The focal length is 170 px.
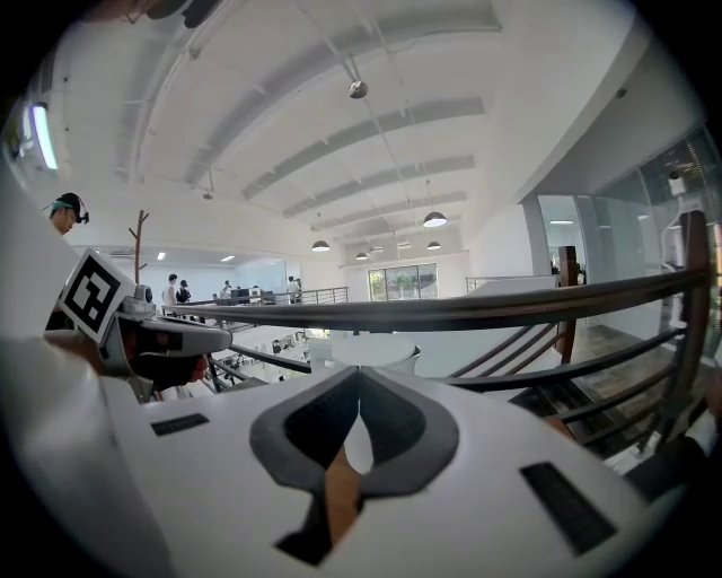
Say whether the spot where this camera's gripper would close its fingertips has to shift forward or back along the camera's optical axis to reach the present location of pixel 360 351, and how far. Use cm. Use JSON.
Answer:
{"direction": "forward", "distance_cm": 14.8}

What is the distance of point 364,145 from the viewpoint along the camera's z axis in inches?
110.11

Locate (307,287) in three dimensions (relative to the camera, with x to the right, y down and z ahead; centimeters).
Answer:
(-185.9, 13.5, 560.6)

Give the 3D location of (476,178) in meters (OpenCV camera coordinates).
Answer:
(2.803, -2.559, 3.311)

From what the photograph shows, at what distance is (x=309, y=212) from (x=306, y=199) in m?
0.534

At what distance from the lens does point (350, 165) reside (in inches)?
134.33

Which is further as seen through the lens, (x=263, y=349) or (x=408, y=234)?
(x=408, y=234)

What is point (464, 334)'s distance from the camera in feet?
5.585

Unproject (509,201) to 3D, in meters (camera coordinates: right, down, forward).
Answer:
(2.507, -1.395, 2.187)

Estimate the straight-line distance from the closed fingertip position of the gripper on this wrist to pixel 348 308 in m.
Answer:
0.385

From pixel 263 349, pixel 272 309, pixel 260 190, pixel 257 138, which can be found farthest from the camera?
pixel 263 349

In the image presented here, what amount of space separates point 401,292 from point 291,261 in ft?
13.174

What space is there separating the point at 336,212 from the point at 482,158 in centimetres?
437.6

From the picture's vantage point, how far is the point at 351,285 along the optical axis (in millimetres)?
6378

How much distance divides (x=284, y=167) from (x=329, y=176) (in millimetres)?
1094

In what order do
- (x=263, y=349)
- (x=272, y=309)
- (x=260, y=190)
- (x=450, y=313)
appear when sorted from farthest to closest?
(x=263, y=349), (x=260, y=190), (x=272, y=309), (x=450, y=313)

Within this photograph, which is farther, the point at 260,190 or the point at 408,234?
the point at 408,234

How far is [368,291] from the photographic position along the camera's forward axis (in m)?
6.347

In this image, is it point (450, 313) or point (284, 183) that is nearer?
point (450, 313)

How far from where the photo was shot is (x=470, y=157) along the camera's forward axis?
117.18 inches

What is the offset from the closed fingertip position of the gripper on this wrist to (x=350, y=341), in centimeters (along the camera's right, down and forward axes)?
(-1.5, 5.3, 19.3)

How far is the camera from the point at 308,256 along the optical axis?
5.781 m

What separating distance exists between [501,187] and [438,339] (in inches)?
114.01

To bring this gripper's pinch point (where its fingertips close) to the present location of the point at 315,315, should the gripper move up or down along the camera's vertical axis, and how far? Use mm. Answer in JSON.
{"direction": "down", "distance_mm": 51}

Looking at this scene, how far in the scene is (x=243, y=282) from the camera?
4754 mm

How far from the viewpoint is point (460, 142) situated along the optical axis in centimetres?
255.9

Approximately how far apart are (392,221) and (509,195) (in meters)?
4.271
